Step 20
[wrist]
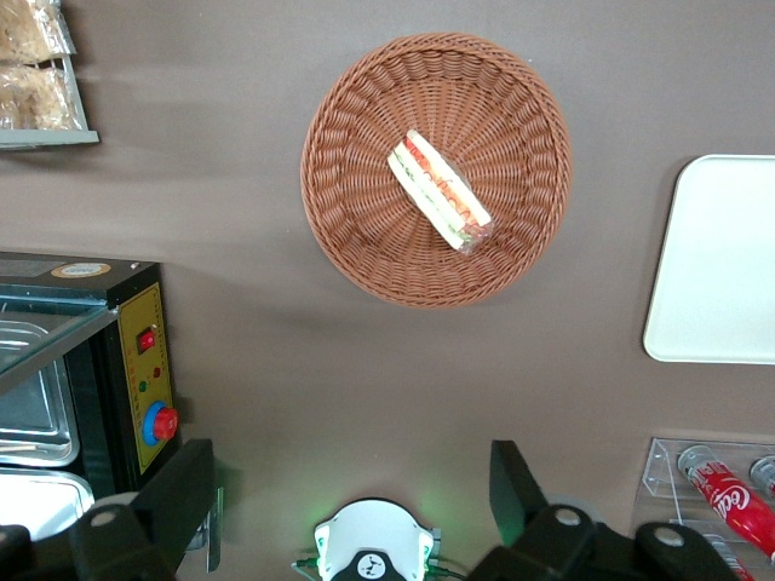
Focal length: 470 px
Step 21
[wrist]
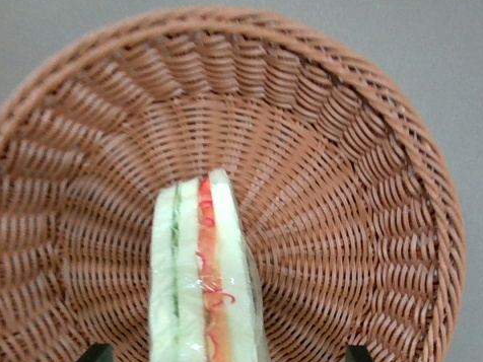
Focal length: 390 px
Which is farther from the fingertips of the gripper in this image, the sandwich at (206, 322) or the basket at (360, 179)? basket
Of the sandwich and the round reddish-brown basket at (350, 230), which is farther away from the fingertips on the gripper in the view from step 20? round reddish-brown basket
